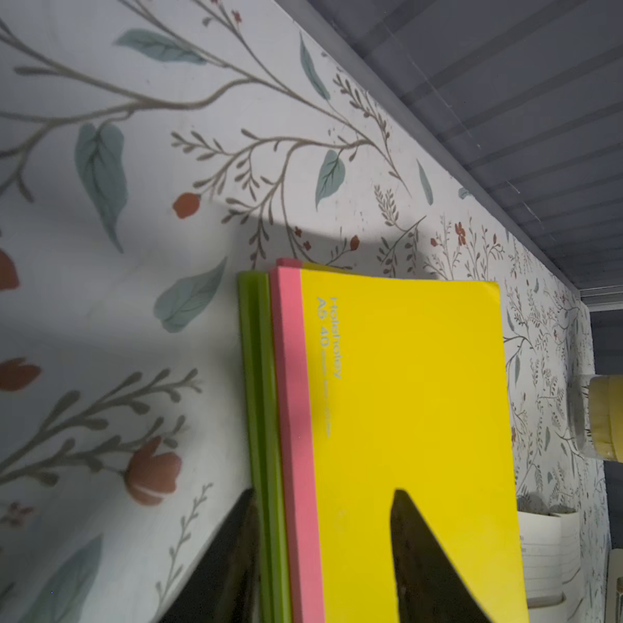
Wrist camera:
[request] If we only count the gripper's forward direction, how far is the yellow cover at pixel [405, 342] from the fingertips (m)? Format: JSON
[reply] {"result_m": 0.069}
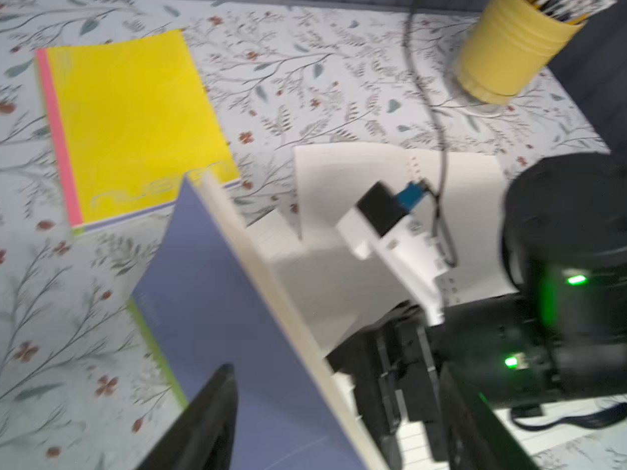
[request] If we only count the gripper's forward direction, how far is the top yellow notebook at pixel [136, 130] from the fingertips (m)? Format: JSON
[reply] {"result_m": 0.275}
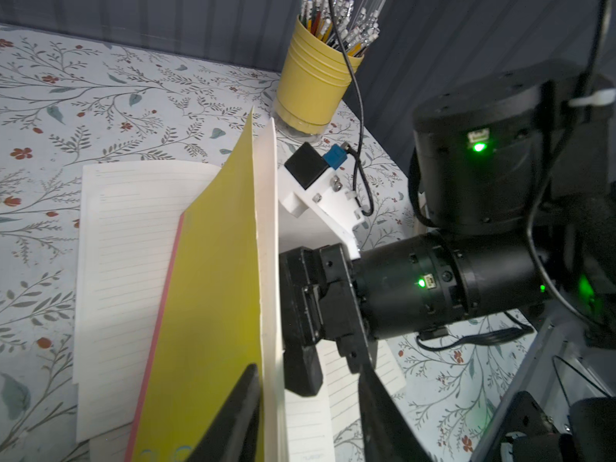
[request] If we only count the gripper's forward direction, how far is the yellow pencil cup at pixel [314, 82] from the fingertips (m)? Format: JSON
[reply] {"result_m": 0.392}
